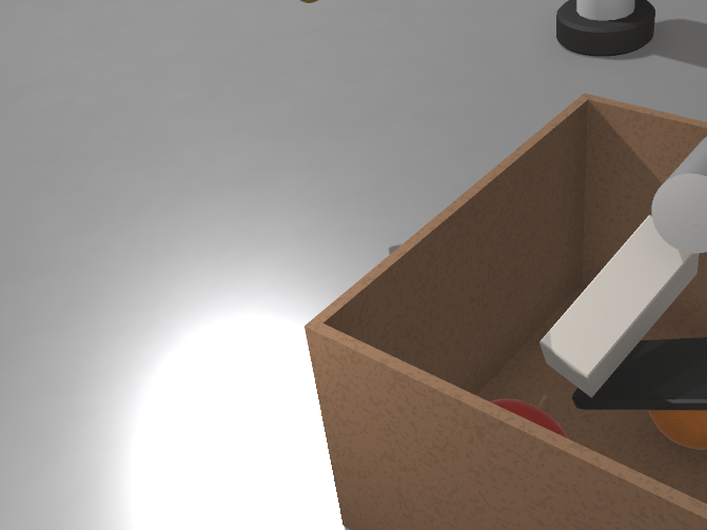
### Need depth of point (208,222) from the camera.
Close to 926 mm.

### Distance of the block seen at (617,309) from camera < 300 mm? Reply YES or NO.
NO

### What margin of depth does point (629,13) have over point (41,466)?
Estimated 409 mm.

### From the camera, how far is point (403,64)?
I'd say 1151 mm.

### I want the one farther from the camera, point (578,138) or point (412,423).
It's point (578,138).

